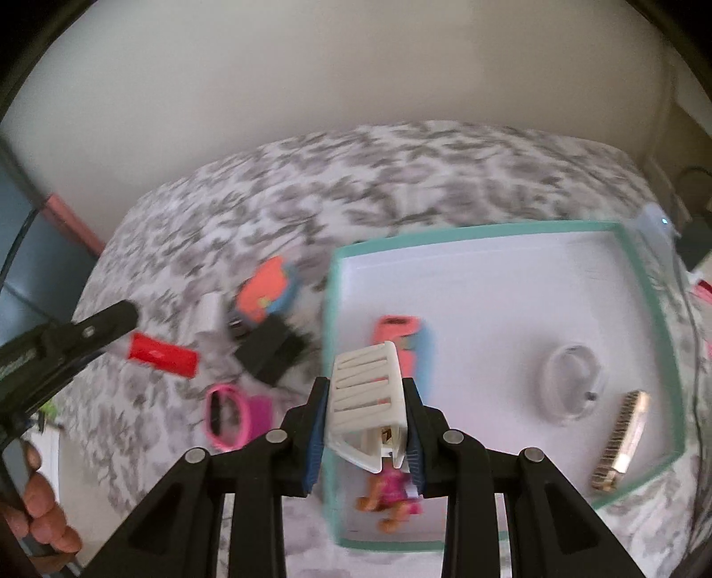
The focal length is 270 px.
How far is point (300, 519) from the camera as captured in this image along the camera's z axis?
0.541 feet

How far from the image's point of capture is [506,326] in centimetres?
19.2

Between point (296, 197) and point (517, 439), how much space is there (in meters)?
0.35

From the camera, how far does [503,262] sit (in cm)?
21.4

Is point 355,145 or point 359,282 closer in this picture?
point 359,282

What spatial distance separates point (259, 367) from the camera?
191 mm

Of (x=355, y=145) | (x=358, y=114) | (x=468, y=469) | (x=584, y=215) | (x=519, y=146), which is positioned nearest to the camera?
(x=468, y=469)

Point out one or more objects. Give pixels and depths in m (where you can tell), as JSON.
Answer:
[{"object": "red tube", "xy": [162, 356], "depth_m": 0.128}, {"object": "white clip", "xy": [367, 394], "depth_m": 0.101}, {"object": "toy pup", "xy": [391, 494], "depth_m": 0.141}, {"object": "tray", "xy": [658, 320]}]

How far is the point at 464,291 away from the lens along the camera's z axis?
0.21 meters

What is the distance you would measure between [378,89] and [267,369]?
0.46 metres

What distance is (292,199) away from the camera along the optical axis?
0.33 meters

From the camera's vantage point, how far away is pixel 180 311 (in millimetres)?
296

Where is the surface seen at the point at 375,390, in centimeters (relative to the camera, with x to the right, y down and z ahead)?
(0.6, 2.9, 10.1)

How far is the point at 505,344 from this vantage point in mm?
187

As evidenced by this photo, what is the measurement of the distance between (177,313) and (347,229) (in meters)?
0.24

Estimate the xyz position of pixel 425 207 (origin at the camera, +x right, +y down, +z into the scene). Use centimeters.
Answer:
(6.7, -11.0, 26.4)

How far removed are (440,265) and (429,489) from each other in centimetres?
19.4

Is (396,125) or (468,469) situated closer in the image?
(468,469)
